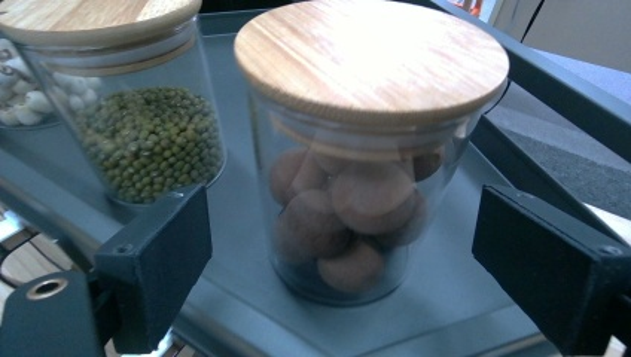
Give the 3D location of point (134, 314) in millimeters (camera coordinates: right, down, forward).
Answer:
(-37, 28, 65)

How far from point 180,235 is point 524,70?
0.235 metres

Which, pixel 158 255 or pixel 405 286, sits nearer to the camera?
pixel 158 255

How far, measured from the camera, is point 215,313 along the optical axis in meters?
0.119

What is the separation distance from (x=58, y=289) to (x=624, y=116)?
0.804 feet

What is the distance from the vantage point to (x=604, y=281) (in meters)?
0.060

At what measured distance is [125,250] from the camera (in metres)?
0.064

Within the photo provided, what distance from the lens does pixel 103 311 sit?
0.061 m

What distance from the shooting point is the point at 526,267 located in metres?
0.077

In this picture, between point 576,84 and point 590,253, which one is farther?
point 576,84

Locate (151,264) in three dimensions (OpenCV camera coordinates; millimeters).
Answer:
(-34, 18, 67)

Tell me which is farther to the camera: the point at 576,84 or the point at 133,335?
the point at 576,84

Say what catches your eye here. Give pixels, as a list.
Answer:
- cylindrical glass jar (365, 164)

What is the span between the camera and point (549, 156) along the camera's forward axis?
4.881 ft

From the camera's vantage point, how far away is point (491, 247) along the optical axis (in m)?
0.090

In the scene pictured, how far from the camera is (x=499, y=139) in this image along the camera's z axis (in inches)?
8.82

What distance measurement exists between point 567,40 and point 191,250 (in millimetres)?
1497

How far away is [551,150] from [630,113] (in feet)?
5.400
